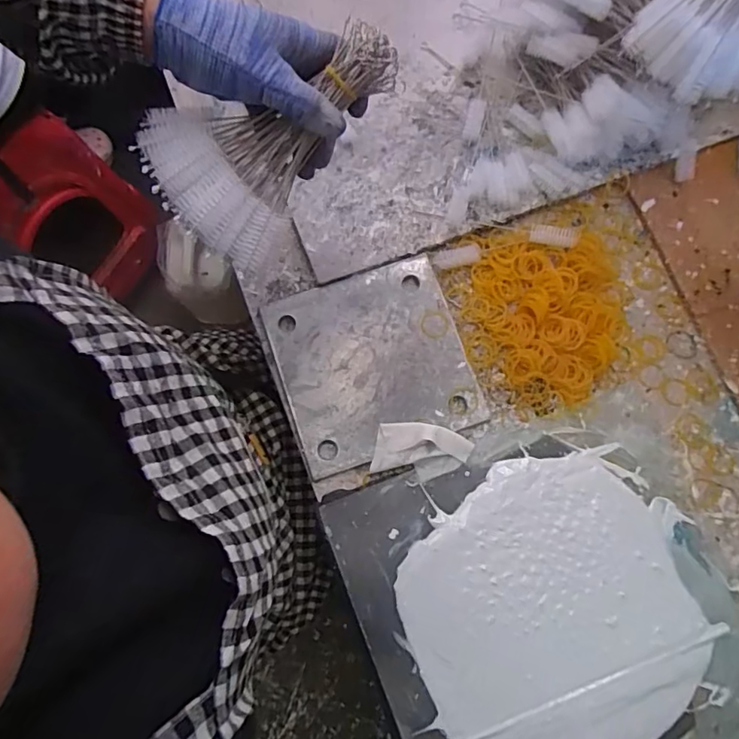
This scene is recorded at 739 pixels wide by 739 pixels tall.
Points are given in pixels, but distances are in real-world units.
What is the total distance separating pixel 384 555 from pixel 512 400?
20.2cm

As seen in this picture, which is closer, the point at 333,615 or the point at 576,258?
the point at 576,258

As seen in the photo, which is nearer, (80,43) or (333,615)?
(80,43)

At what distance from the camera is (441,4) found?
661mm

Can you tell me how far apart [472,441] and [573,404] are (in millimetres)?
111

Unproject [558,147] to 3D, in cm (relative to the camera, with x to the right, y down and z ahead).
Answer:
(20.1, -23.7, 56.9)

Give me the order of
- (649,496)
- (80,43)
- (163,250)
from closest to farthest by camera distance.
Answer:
1. (80,43)
2. (649,496)
3. (163,250)

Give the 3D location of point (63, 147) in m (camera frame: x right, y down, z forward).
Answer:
(-0.546, -0.395, 0.952)

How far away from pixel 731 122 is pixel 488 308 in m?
0.370

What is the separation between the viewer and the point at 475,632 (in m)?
0.502

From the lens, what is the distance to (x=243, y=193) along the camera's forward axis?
14.93 inches

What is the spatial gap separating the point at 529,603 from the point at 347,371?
286 mm

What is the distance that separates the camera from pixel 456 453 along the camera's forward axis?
533 millimetres

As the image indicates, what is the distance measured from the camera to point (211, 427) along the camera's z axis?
333 millimetres

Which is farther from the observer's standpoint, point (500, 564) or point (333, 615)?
point (333, 615)

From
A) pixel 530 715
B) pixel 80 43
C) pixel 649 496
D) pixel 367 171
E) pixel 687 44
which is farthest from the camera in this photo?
pixel 367 171

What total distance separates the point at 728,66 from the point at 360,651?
116.7 cm

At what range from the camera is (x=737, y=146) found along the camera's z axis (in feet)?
2.023

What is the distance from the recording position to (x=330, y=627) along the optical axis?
1174 mm

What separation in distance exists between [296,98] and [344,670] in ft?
3.786

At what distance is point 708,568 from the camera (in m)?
0.518

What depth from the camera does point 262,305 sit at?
1.898 ft

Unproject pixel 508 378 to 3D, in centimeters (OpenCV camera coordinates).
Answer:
(14.4, 0.9, 55.5)
